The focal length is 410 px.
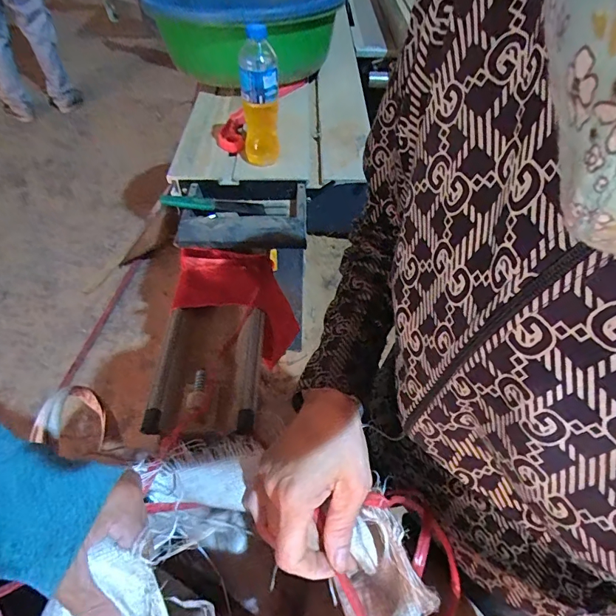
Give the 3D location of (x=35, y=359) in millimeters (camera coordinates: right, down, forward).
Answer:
(-972, 183, 1469)

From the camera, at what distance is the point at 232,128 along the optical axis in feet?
2.782

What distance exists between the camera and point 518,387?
0.199 m

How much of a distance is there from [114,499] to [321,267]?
160.4 centimetres

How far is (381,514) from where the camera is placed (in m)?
0.304

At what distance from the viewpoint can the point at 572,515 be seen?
20.1 cm

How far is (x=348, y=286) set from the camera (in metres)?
0.384

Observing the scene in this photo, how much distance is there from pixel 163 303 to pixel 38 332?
1.503 feet

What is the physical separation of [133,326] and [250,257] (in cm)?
103.6

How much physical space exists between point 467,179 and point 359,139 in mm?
696

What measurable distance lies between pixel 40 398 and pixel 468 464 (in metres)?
1.508

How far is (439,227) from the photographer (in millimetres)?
238

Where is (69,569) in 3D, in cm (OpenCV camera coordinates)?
(-14.3, 15.6, 24.7)

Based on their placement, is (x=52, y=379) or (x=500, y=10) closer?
(x=500, y=10)

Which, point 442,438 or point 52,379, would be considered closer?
point 442,438

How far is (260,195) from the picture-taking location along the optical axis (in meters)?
0.771

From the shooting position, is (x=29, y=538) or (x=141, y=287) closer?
(x=29, y=538)

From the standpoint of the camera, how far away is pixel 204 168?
774 millimetres

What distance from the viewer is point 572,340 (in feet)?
0.564

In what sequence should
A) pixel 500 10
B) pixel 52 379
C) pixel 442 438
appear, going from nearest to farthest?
pixel 500 10 < pixel 442 438 < pixel 52 379

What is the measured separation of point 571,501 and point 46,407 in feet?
2.339

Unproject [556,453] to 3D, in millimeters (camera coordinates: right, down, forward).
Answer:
(119, 69, 197)

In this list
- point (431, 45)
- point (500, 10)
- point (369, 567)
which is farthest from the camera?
point (369, 567)
